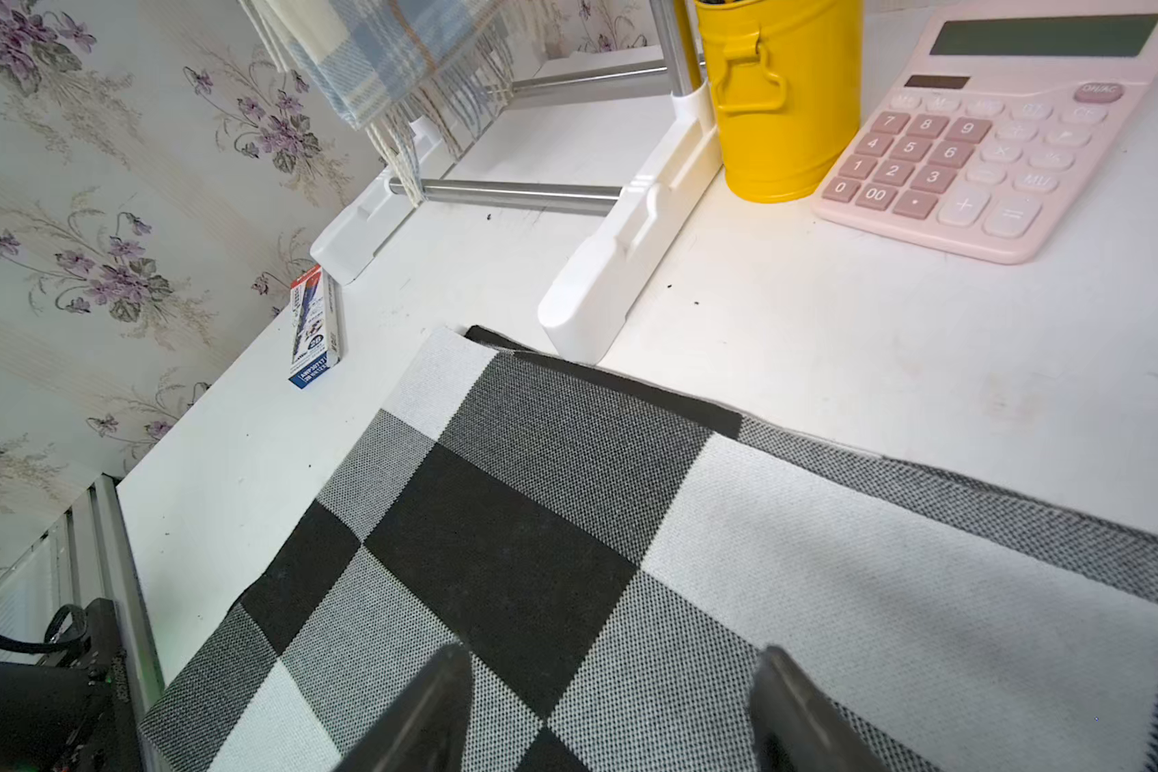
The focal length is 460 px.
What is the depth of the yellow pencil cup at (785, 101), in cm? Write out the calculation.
True span ≈ 8.8 cm
Edges: (712, 101), (860, 101)
Apparent span = 860 - 712 = 148 px
Depth = focal length × true span / apparent span = 460 × 8.8 / 148 = 27.4 cm
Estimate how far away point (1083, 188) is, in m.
0.224
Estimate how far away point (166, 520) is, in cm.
42.1
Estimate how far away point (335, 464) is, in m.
0.364
